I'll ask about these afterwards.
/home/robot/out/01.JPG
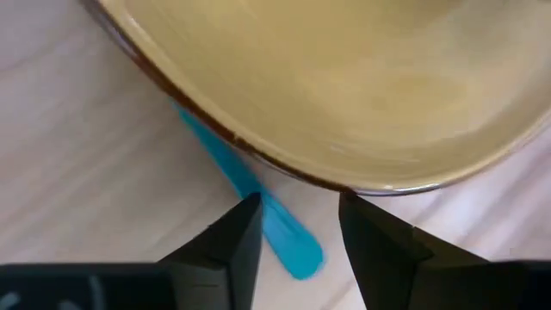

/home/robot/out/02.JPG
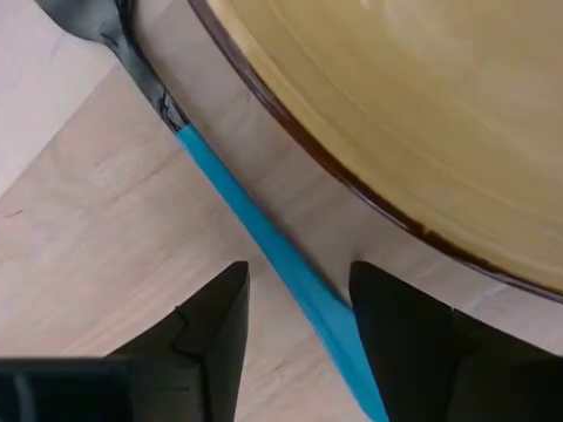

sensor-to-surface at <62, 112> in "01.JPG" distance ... 75 millimeters.
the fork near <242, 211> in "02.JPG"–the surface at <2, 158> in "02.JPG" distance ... 64 millimeters.
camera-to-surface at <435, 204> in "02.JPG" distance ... 95 millimeters.
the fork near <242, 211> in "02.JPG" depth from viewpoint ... 98 millimeters.
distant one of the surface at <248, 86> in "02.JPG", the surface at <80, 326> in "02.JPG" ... The surface at <80, 326> in "02.JPG".
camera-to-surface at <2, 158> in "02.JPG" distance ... 96 millimeters.
